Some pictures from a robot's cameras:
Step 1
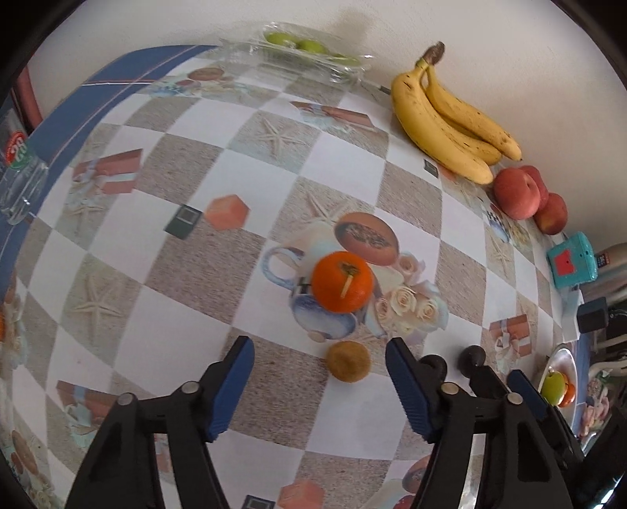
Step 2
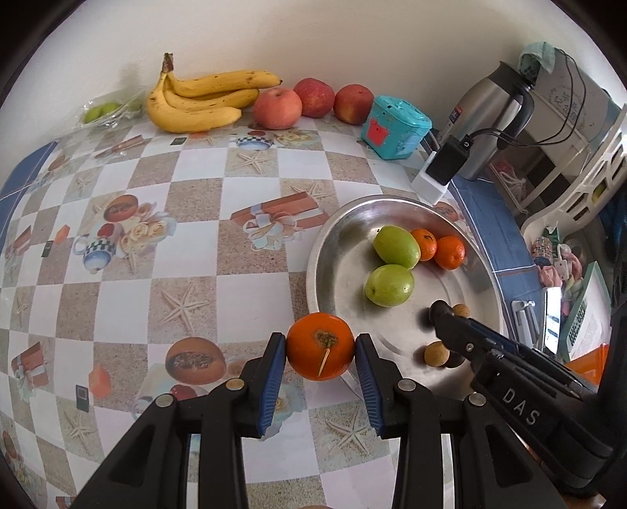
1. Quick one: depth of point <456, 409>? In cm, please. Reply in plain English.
Maybe 6.3 centimetres.
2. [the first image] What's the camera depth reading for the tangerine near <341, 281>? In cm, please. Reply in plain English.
12.7 centimetres or so.
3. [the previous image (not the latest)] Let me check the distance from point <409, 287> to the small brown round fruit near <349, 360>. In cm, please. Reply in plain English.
Approximately 7.8 centimetres.
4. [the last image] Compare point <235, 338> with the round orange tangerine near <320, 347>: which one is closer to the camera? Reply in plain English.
the round orange tangerine near <320, 347>
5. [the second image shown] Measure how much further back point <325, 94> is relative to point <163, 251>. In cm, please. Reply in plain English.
That's about 11.2 centimetres.
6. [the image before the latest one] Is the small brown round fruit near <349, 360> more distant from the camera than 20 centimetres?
no
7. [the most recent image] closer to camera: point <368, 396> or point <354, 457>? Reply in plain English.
I'd say point <368, 396>.
